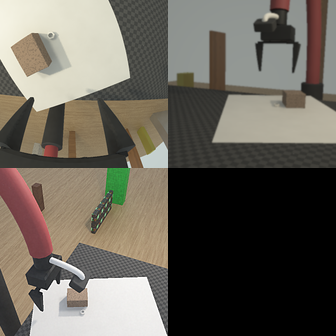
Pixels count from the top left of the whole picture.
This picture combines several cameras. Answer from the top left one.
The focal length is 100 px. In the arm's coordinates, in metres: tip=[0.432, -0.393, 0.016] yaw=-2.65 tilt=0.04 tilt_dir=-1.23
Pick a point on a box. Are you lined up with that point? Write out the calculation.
Box: at (31, 54)
Where the gripper would land: (67, 76)
Gap right in the image ≈ -0.058 m
Gap up in the image ≈ 0.058 m
Image right, in the arm's axes = (cos(yaw), sin(yaw)) = (cos(-2.65), sin(-2.65)) = (-0.882, -0.472)
Image up, in the arm's axes = (-sin(yaw), cos(yaw)) = (0.472, -0.882)
Move = gap right × image right + gap up × image up = -0.058 × (-0.882, -0.472) + 0.058 × (0.472, -0.882) = (0.079, -0.024) m
Goal = tip + move = (0.432, -0.393) + (0.079, -0.024) = (0.511, -0.417) m
Distance to move = √(0.079² + (-0.024)²) = 0.083 m
Lined up (within 0.02 m)? 0.083 ≥ 0.02, so no
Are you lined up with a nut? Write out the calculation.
Nut: at (48, 35)
Where the gripper would land: (67, 76)
Gap right in the image ≈ -0.034 m
Gap up in the image ≈ 0.089 m
Image right, in the arm's axes = (cos(yaw), sin(yaw)) = (cos(-2.65), sin(-2.65)) = (-0.882, -0.472)
Image up, in the arm's axes = (-sin(yaw), cos(yaw)) = (0.472, -0.882)
Move = gap right × image right + gap up × image up = -0.034 × (-0.882, -0.472) + 0.089 × (0.472, -0.882) = (0.072, -0.062) m
Goal = tip + move = (0.432, -0.393) + (0.072, -0.062) = (0.504, -0.455) m
Distance to move = √(0.072² + (-0.062)²) = 0.095 m
Lined up (within 0.02 m)? 0.095 ≥ 0.02, so no
